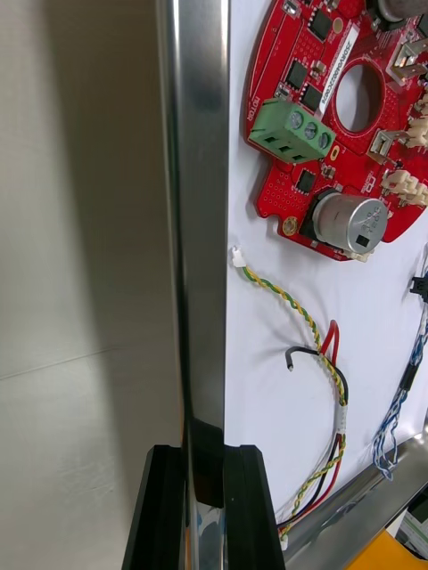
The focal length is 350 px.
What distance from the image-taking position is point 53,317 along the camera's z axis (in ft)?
0.354

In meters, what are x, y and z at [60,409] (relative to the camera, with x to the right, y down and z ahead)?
(-0.051, 0.043, 0.121)

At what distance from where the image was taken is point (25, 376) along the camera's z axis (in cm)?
11.0

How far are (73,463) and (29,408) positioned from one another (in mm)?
34

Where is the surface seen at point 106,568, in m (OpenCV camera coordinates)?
(-0.048, 0.137, 0.168)

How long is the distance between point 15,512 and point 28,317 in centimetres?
8.0

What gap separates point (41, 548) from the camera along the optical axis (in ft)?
0.464

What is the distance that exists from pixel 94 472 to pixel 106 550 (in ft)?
0.174

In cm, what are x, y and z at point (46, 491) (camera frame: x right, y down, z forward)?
(-6.1, 7.9, 13.2)

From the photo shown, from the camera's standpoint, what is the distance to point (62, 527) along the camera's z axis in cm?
14.4

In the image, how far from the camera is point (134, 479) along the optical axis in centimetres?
15.4

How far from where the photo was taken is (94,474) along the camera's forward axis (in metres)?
0.141

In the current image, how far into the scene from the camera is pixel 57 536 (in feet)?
0.472

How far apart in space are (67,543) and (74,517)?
1.4 centimetres

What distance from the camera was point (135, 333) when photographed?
0.126m

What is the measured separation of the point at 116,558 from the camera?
0.169m
